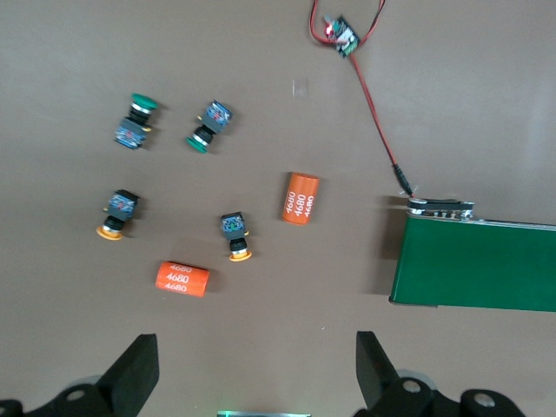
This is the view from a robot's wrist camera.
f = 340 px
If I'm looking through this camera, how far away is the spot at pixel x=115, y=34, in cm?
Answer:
~49.4 centimetres
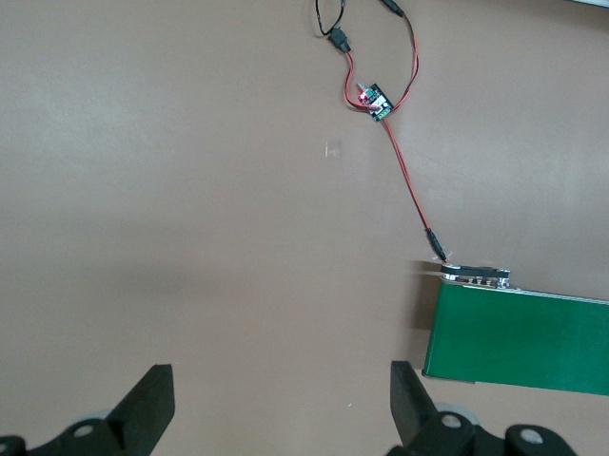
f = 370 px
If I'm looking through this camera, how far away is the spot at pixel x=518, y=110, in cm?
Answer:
~58.9 centimetres
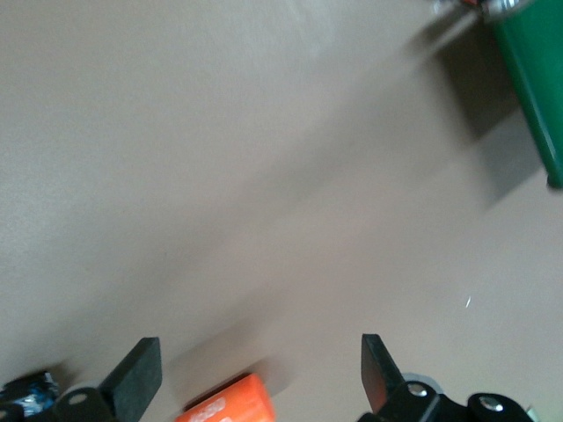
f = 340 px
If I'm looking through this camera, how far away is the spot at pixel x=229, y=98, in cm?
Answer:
~26.4 centimetres
